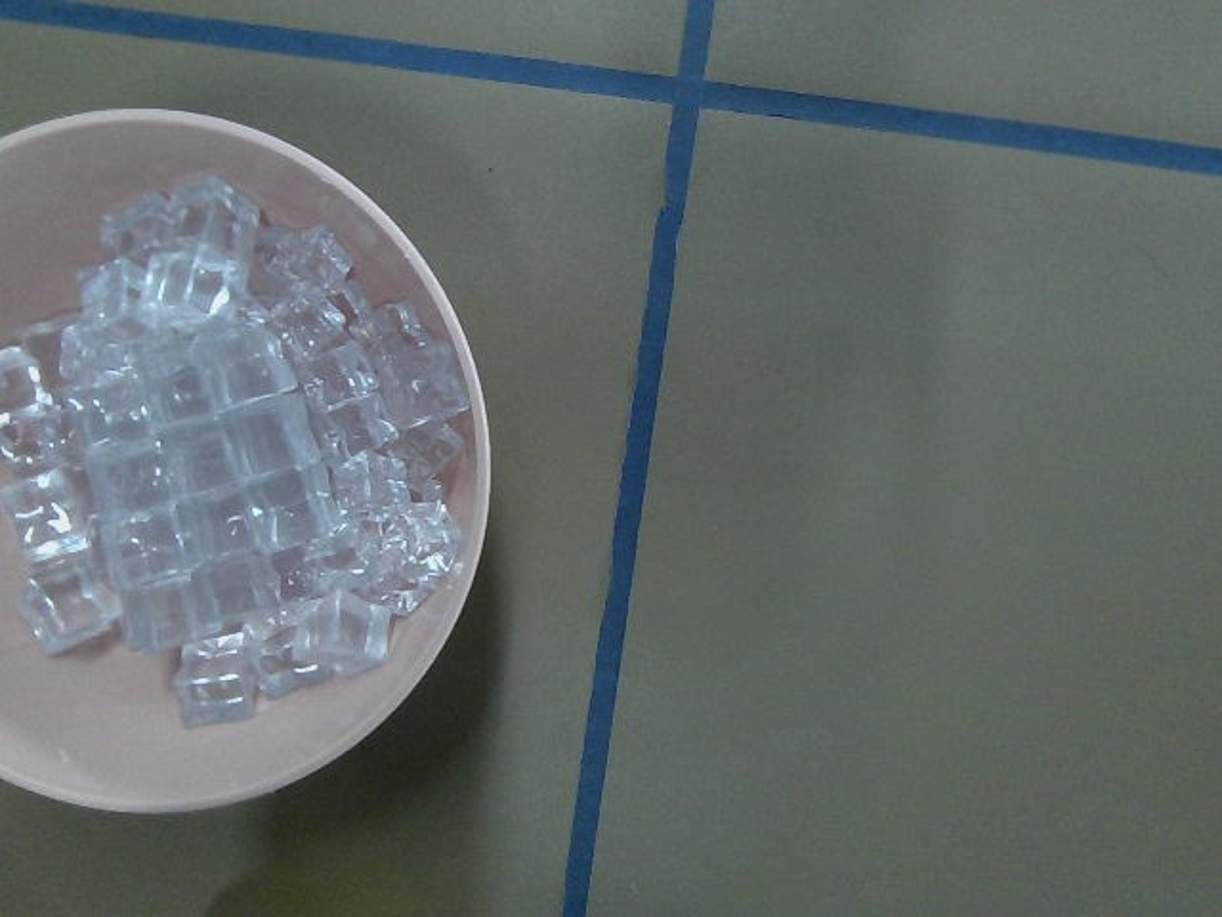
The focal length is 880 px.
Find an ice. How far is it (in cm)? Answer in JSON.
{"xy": [214, 679], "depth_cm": 30.2}
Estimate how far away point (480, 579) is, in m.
0.349
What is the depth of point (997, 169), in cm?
33.8
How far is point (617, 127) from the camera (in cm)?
34.0
